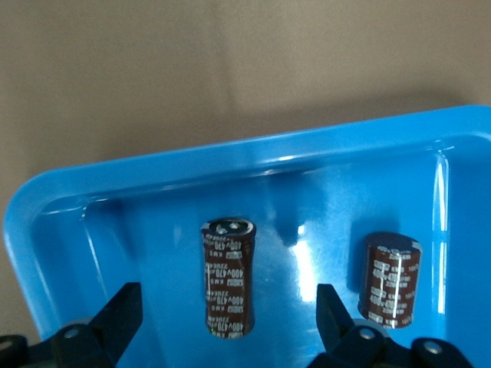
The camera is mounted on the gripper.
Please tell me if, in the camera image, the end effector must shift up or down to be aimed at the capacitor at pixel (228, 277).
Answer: up
